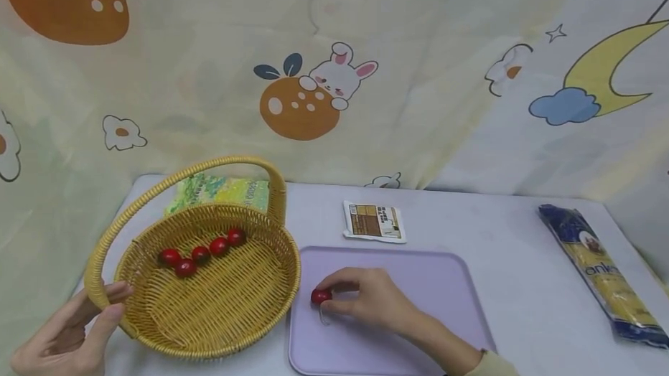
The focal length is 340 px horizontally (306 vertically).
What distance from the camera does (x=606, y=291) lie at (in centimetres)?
59.6

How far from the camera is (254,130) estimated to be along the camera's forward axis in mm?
581

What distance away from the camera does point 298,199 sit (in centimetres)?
68.5

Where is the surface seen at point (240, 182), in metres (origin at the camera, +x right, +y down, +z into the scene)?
(-0.189, -0.013, 0.661)

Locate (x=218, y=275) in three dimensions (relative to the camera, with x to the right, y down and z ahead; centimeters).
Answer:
(-18.8, 15.7, 53.5)

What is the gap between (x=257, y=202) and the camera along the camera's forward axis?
63.7 cm

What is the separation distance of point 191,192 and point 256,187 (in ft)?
0.41

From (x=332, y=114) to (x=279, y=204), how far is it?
0.18 m

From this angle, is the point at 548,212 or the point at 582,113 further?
the point at 548,212

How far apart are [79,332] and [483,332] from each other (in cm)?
53.9

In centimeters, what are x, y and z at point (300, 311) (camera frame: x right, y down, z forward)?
(-5.4, 21.1, 52.2)

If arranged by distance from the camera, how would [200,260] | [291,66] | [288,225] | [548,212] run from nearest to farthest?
[291,66]
[200,260]
[288,225]
[548,212]

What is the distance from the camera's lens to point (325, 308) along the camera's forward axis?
1.611 feet

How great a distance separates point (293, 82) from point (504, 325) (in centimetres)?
52.6

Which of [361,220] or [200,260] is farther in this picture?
[361,220]

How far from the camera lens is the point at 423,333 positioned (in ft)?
1.37

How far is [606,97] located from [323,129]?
0.45 m

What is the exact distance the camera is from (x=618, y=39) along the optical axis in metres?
0.49

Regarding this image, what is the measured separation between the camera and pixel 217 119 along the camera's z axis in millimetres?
558

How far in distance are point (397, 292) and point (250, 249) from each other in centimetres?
26.3

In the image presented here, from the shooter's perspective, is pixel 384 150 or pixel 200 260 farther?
pixel 384 150

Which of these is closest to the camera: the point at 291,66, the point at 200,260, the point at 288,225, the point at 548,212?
the point at 291,66

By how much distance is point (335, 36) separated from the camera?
0.44m
